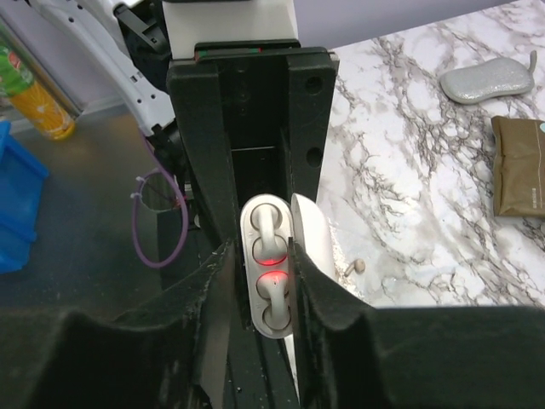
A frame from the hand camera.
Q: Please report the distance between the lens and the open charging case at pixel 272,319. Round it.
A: Roughly 15 centimeters.
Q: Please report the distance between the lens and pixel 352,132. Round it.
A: Roughly 60 centimeters.
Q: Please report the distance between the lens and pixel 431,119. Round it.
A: Roughly 59 centimeters.
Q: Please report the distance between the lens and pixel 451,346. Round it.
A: Roughly 3 centimeters.
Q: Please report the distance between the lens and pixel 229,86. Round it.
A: Roughly 15 centimeters.
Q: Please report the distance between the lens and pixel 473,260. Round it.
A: Roughly 46 centimeters.
